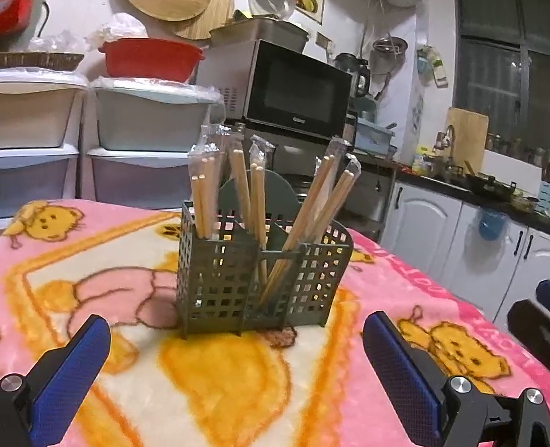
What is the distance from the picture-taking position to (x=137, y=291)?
0.341 metres

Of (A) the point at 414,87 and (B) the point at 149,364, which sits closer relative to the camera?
(B) the point at 149,364

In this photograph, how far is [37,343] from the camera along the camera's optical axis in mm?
207

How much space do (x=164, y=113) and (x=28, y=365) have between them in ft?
2.143

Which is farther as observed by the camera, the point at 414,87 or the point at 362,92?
the point at 414,87

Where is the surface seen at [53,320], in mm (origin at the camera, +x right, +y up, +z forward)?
(-220, -98, 243)

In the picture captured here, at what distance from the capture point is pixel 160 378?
0.224 meters

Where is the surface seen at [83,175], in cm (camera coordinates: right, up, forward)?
(-46.6, 12.5, 65.5)

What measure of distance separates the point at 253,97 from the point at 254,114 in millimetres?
52

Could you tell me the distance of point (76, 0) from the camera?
65.9cm

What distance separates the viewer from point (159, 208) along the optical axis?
809mm

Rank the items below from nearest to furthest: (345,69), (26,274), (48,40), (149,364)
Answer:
1. (149,364)
2. (26,274)
3. (48,40)
4. (345,69)

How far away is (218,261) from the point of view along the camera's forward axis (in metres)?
0.278

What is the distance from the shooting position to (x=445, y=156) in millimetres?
1824

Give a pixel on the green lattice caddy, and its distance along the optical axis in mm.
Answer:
(263,277), 306 mm

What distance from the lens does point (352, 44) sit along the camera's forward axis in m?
1.705

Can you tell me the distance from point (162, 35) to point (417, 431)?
3.950 feet

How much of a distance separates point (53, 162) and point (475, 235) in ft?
5.907
